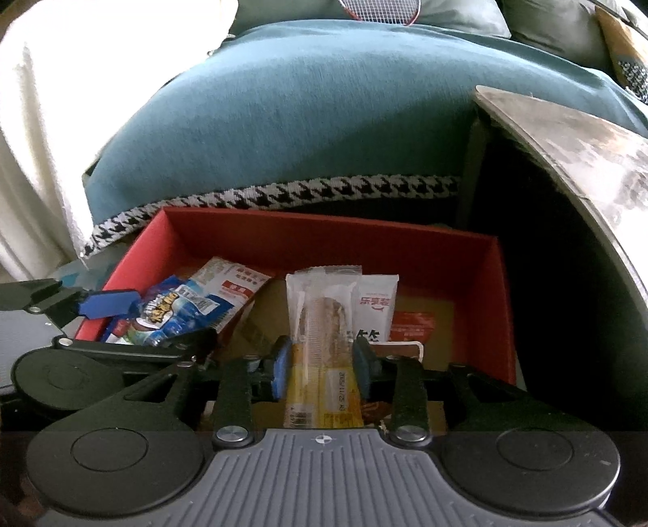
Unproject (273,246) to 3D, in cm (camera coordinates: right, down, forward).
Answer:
(-4.2, -2.1, 24.3)

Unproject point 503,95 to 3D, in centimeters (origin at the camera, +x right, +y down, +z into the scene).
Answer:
(13.9, -13.8, 17.5)

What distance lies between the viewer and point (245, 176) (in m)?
0.23

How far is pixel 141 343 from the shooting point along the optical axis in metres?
0.17

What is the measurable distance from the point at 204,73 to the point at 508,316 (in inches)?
13.18

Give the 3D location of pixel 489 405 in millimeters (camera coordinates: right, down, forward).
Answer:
(41, 33, 61)

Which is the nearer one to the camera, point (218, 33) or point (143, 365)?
point (143, 365)

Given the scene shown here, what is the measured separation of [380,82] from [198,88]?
0.16 m

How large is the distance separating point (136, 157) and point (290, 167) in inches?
5.60

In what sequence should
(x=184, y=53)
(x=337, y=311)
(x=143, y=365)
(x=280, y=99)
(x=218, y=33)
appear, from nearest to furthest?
1. (x=143, y=365)
2. (x=337, y=311)
3. (x=280, y=99)
4. (x=184, y=53)
5. (x=218, y=33)

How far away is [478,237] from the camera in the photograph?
0.617ft

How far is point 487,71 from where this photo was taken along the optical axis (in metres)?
0.20

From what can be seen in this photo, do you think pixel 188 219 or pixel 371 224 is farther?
pixel 188 219

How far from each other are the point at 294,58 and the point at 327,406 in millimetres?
272

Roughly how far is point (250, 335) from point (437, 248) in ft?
0.52

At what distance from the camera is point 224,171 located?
0.23 metres

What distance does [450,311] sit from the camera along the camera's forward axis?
23.0cm

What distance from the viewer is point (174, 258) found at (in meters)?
0.27

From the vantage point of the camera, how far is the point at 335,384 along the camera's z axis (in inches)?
5.15

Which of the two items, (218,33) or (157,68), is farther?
(218,33)

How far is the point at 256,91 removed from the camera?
0.20m

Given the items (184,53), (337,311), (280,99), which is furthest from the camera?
(184,53)

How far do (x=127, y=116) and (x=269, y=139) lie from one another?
7.66 inches
